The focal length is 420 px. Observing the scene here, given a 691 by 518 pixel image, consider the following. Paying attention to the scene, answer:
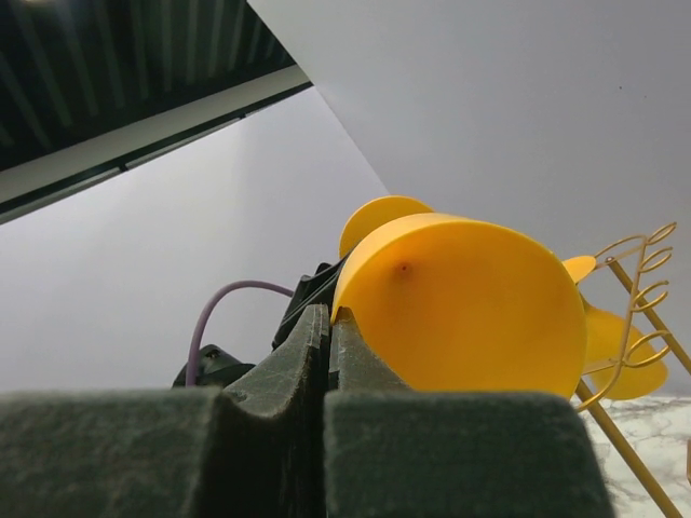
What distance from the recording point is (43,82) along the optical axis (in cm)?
203.2

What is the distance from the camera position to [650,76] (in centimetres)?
49.5

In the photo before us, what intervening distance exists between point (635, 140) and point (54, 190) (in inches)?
100.09

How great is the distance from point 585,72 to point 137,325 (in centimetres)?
83.3

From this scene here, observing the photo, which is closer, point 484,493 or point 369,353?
point 484,493

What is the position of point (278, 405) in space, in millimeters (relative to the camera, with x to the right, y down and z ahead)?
(-11, 22, 65)

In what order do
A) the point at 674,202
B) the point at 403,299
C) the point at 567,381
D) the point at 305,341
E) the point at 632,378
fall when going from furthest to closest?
the point at 674,202, the point at 632,378, the point at 403,299, the point at 567,381, the point at 305,341

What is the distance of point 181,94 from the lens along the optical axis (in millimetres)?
2549

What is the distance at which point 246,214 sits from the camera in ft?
3.022

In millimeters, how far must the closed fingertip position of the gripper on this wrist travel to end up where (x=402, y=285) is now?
55

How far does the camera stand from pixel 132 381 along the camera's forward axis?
764 mm

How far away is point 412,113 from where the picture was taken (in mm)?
844

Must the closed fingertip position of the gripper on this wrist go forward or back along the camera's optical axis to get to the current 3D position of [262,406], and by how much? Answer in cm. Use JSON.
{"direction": "back", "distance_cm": 8.3}

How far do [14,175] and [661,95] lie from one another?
2698 millimetres

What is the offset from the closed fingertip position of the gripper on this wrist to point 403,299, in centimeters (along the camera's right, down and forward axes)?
(3.1, -0.2, 4.5)

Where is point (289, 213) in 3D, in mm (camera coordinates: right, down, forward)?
(-132, -110, 953)

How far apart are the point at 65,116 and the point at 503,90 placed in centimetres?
241.3

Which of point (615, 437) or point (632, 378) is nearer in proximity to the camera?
point (615, 437)

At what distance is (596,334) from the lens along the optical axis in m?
0.504

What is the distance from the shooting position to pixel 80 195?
2.692 feet

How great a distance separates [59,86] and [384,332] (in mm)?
2574

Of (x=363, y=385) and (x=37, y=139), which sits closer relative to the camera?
(x=363, y=385)

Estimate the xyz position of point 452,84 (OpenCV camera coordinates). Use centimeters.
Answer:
(17.9, -30.6, 72.5)

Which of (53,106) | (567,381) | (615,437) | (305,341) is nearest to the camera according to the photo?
(305,341)

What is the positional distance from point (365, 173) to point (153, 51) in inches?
72.68

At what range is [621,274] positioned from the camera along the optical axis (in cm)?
48.1

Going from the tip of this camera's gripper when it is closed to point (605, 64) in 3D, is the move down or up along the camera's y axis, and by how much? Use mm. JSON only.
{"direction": "up", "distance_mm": 268}
